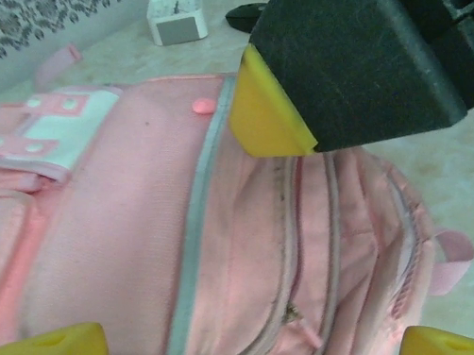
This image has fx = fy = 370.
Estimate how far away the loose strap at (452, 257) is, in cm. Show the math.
Physical size ~ 4.7 cm
Edge pixels: (449, 290), (456, 230)
Size in pixels = sqrt((456 - 449)**2 + (290 - 230)**2) = 60 px
Distance = focal length * physical size / size in pixels = 370 * 4.7 / 60 = 29.0 cm
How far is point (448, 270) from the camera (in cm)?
27.5
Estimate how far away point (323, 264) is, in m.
0.239
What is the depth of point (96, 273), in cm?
19.8
